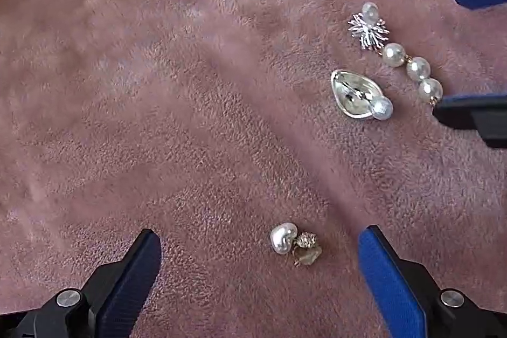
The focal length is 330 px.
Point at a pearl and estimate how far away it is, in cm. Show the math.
Position in the image: (355, 94)
Endpoints: (331, 88), (393, 108)
Apparent size = √((393 − 331)² + (108 − 88)²) = 65 px
True size ≈ 2.7 cm
Distance from the camera = focal length × true size / apparent size = 330 × 2.7 / 65 = 13.7 cm
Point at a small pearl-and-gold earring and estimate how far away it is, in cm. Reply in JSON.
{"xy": [293, 245], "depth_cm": 13.5}
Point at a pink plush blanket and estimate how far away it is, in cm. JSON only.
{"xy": [157, 45], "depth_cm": 15.1}
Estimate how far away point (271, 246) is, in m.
0.135
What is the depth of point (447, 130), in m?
0.135
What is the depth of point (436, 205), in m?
0.131
